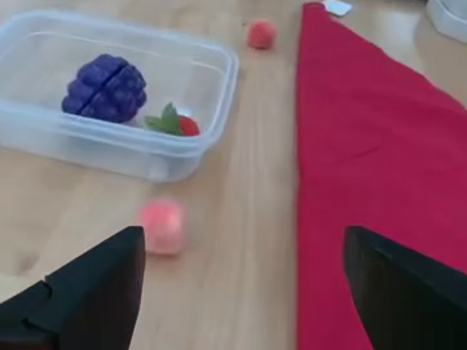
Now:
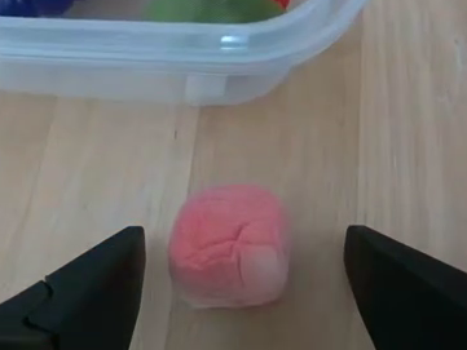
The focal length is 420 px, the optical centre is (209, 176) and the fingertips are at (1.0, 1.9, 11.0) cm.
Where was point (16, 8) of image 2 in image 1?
[91, 116]
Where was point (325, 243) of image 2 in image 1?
[201, 246]
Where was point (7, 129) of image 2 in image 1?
[56, 181]
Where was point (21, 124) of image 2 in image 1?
[64, 177]
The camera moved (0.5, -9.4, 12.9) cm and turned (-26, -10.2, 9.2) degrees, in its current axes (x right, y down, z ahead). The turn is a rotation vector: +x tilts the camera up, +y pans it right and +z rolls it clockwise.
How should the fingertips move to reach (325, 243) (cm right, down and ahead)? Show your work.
Same point in image 1: (201, 246)
Lens distortion: small
Corrected for the turn = (201, 246) rotated by (26, 10.2, -9.2) degrees = (274, 45)
Disparity in y = 45 − 243 = -198 px
Pixels from centre = 45 − 176 = -131 px
Depth = (focal length × move down − pixels from centre × move ahead) / disparity = (420 × (-9.4) − (-131) × 12.9) / (-198) = (-3948 − (-1689.9)) / (-198) = -2258.1 / (-198) = 11.4 cm
Right of the camera = (x − centre x) × depth / focal length = (325 − 209) × 11.4 / 420 = 3.1 cm
Down from the camera = (y − centre y) × depth / focal length = (243 − 176) × 11.4 / 420 = 1.8 cm
From the fingertips = (right, down, depth) − fingertips = (3.1, 1.8, 11.4) − (1.0, 1.9, 11.0) = (2.1, -0.1, 0.4) cm
Is that point where the fingertips would close? maybe
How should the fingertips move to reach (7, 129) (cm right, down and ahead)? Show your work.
Same point in image 1: (56, 181)
Lens distortion: small
Corrected for the turn = (56, 181) rotated by (26, 10.2, -9.2) degrees = (114, 3)
Disparity in y = 3 − 129 = -126 px
Pixels from centre = 3 − 176 = -173 px
Depth = (focal length × move down − pixels from centre × move ahead) / disparity = (420 × (-9.4) − (-173) × 12.9) / (-126) = (-3948 − (-2231.7)) / (-126) = -1716.3 / (-126) = 13.6 cm
Right of the camera = (x − centre x) × depth / focal length = (7 − 209) × 13.6 / 420 = -6.5 cm
Down from the camera = (y − centre y) × depth / focal length = (129 − 176) × 13.6 / 420 = -1.5 cm
From the fingertips = (right, down, depth) − fingertips = (-6.5, -1.5, 13.6) − (1.0, 1.9, 11.0) = (-7.5, -3.4, 2.6) cm
Is that point where the fingertips would close? no
